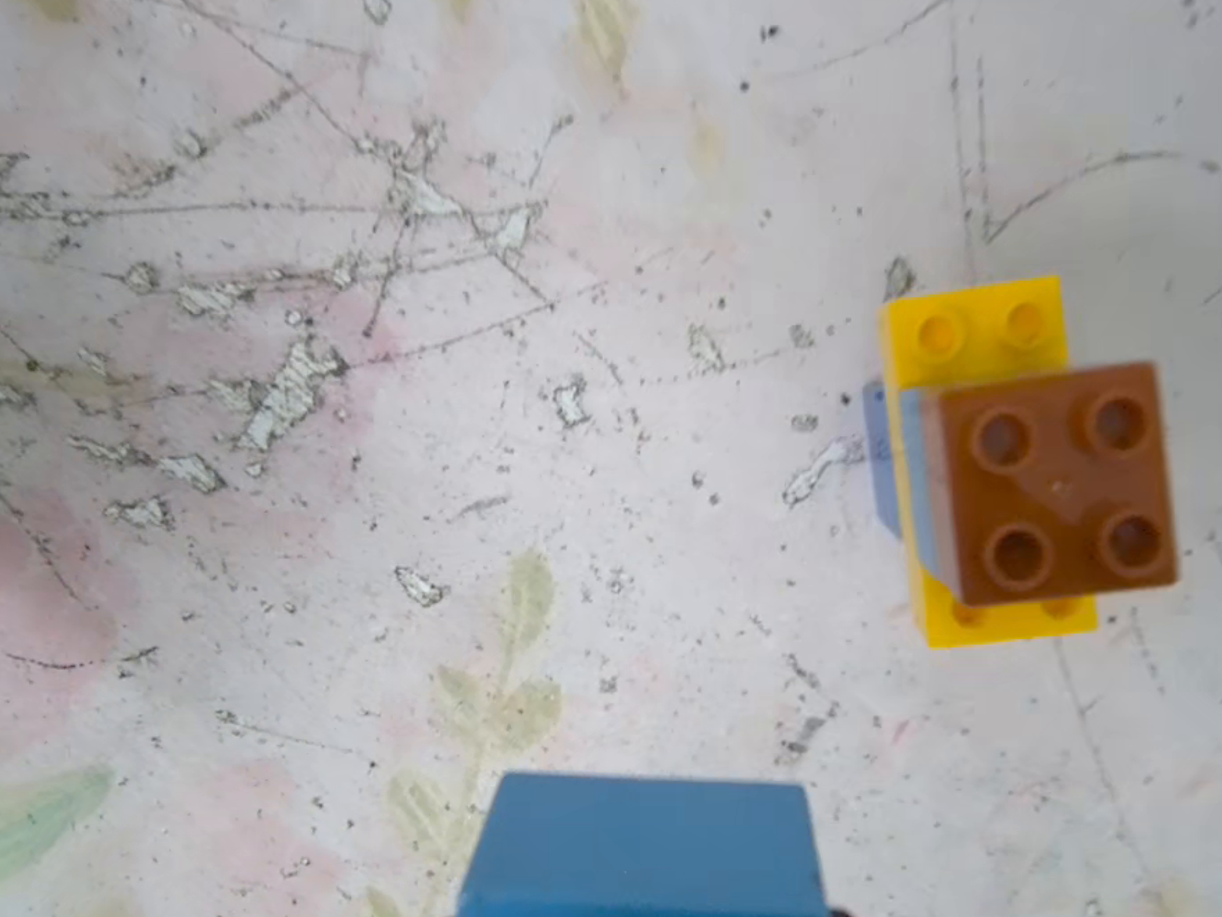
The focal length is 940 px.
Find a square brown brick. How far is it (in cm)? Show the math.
Pixel: (1043, 449)
Edges: (931, 498), (1167, 472)
Size in the image = sqrt((1167 - 931)^2 + (498 - 472)^2) = 237 px
Physical size: about 3.4 cm
Distance from the camera = focal length * physical size / size in the image = 940 * 3.4 / 237 = 13.5 cm
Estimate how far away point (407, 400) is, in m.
0.253
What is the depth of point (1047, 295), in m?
0.176
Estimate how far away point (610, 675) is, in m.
0.250
